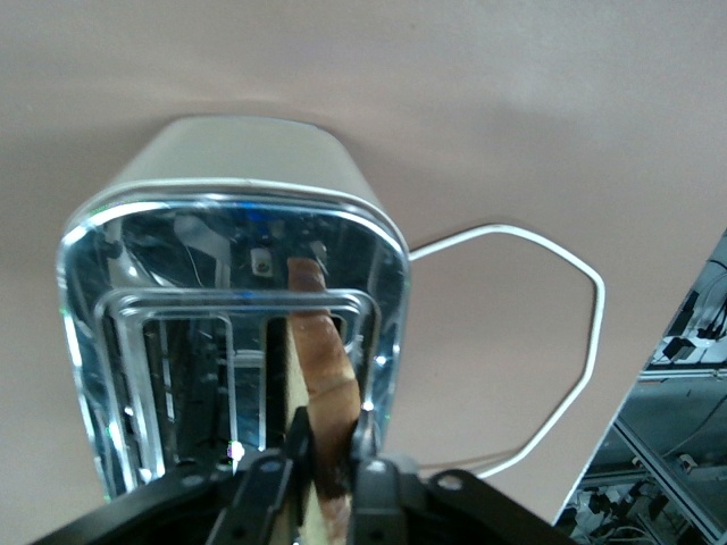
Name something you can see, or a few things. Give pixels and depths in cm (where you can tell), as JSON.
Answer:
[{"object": "bread", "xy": [324, 375], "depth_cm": 14.0}, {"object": "toaster", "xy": [227, 329], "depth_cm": 19.8}, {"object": "white cord", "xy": [593, 344]}]

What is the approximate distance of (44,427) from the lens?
1.374 feet

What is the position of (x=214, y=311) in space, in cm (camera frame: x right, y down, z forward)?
(-6.6, 1.6, 19.0)

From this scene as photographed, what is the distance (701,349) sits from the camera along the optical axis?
1651mm

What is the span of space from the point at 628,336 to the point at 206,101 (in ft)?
1.721

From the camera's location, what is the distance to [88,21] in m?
0.277

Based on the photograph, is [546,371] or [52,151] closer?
[52,151]

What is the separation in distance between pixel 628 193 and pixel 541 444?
1.174 feet

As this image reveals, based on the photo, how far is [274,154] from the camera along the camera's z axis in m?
0.231

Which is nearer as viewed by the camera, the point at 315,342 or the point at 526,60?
the point at 315,342

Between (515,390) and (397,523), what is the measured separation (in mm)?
484

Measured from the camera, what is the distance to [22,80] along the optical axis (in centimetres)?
28.5

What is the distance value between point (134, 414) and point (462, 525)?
6.98 inches

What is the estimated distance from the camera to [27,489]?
0.451 metres

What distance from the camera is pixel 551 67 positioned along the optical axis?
35.3 cm

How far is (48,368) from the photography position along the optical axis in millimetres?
390

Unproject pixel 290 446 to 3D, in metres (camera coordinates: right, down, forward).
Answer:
(-0.023, 0.051, 0.130)
